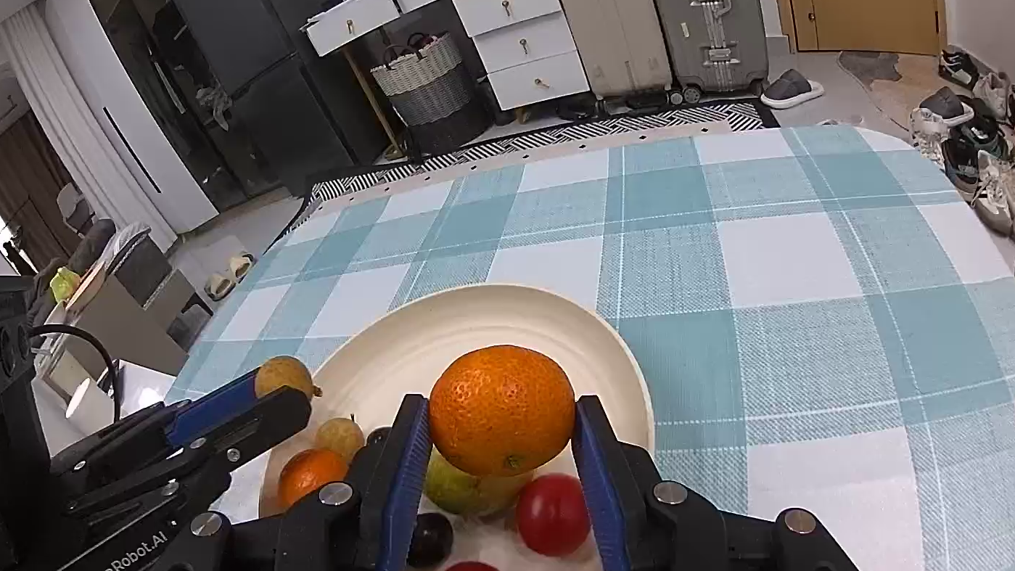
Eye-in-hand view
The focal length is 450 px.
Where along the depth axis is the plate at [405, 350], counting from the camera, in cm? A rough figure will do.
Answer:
26 centimeters
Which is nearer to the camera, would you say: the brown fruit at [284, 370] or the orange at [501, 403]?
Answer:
the orange
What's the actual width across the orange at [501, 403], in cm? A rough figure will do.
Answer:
4 centimeters
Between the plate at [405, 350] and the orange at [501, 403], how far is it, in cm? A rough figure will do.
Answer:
16 centimeters
